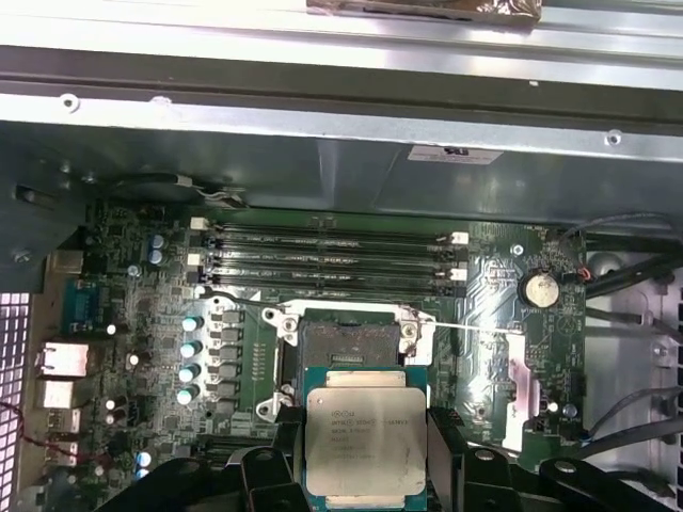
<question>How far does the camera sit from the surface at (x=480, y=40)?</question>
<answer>Close to 29.1 centimetres.</answer>
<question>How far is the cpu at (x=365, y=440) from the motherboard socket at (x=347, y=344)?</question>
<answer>Just about 9.9 centimetres.</answer>
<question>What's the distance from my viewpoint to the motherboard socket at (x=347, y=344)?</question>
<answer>About 24.9 centimetres.</answer>
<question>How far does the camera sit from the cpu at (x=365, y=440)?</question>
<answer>Estimated at 15.1 centimetres.</answer>
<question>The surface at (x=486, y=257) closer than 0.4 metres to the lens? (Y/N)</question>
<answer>Y.</answer>
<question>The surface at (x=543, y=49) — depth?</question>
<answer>Maybe 29.1 centimetres.</answer>
